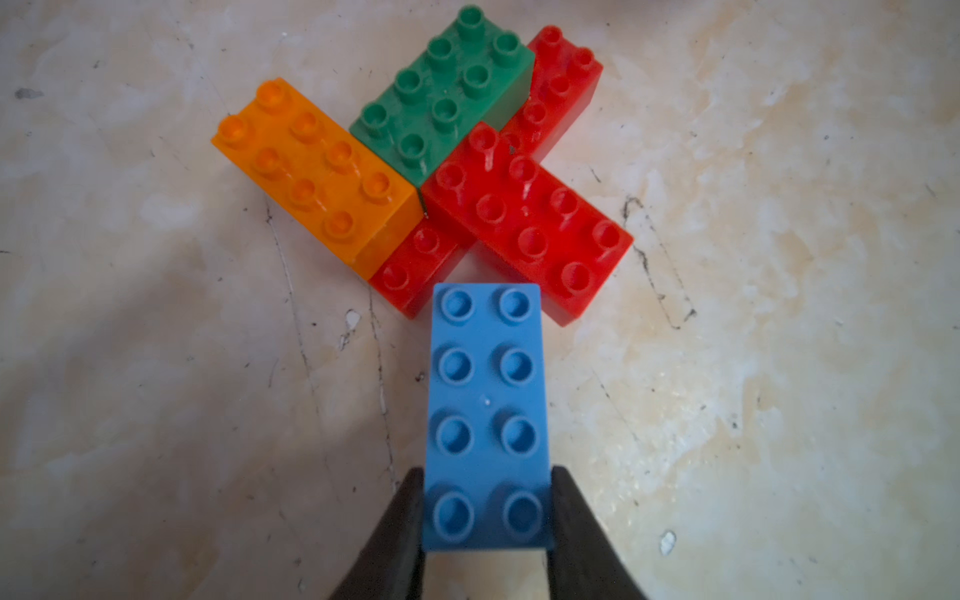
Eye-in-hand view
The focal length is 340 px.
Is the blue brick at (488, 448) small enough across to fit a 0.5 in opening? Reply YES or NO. NO
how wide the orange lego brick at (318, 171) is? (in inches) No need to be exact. 1 in
